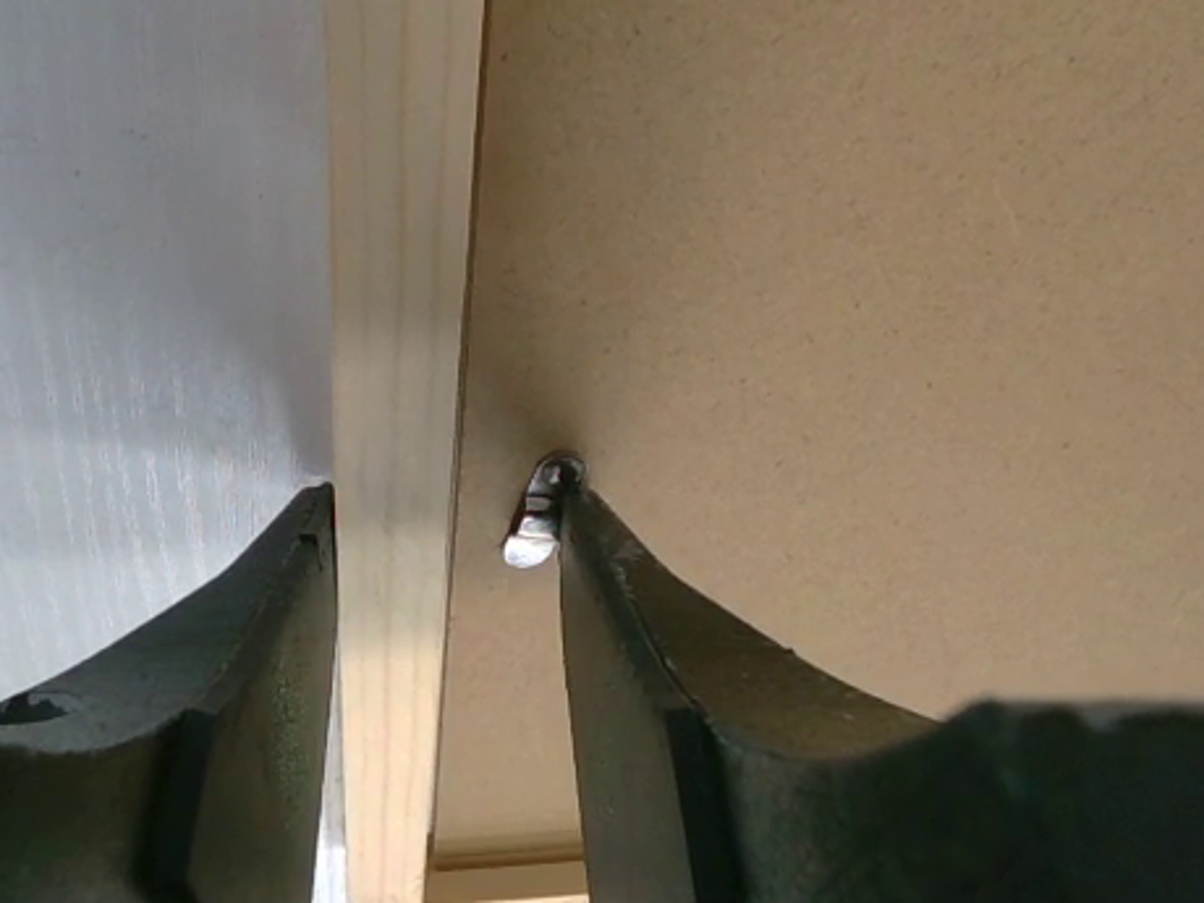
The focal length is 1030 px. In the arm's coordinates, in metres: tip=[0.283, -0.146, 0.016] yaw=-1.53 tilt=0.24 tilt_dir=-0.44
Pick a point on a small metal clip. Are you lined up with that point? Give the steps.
Small metal clip: at (537, 522)
Spot straight below the gripper: (452, 511)
Offset right in the image ≈ 0.012 m
Offset up in the image ≈ -0.002 m
Image right, in the arm's axes = (cos(yaw), sin(yaw)) = (cos(-1.53), sin(-1.53)) = (0.041, -0.999)
Image up, in the arm's axes = (-sin(yaw), cos(yaw)) = (0.999, 0.041)
Move = offset right × image right + offset up × image up = 0.012 × (0.041, -0.999) + (-0.002) × (0.999, 0.041) = (-0.002, -0.012) m
Goal = tip + move = (0.283, -0.146) + (-0.002, -0.012) = (0.281, -0.158) m
Length of the move = √((-0.002)² + (-0.012)²) = 0.012 m
Lined up (within 0.02 m)? 0.012 < 0.02, so yes
